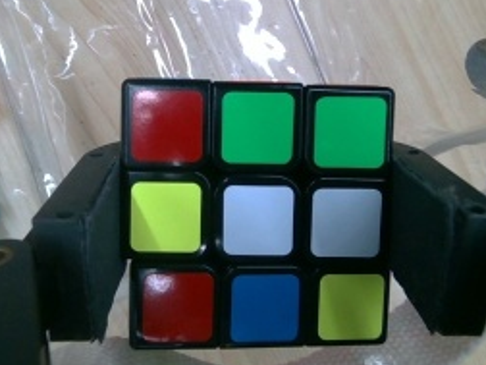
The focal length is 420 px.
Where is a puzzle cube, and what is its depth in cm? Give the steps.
Position in the image: (257, 159)
Endpoints: (257, 84), (257, 346)
Apparent size = 346 - 84 = 262 px
Real size ≈ 5.8 cm
Depth = focal length × real size / apparent size = 420 × 5.8 / 262 = 9.3 cm
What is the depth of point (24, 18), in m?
0.255
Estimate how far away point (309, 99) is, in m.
0.092
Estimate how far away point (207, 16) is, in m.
0.279
